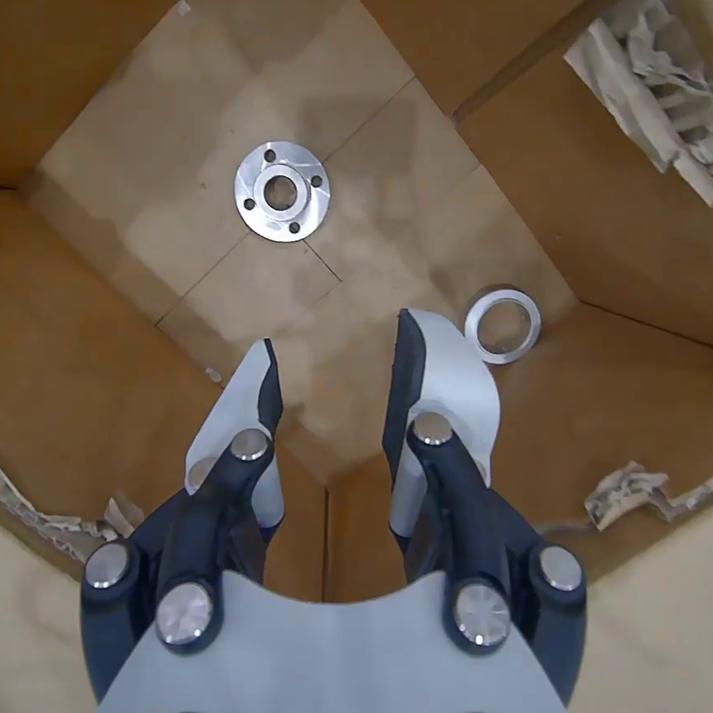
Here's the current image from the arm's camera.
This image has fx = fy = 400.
The silver metal flange @ 280,184 measures 0.058 meters across.
From the lens, the silver metal flange @ 280,184 is about 0.247 meters away.
